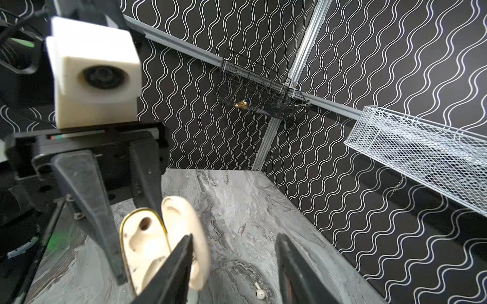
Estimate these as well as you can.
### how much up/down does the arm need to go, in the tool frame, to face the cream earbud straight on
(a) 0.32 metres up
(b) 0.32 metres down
b

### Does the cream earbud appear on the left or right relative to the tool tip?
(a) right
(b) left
a

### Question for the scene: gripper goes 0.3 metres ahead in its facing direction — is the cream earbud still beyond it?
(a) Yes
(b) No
b

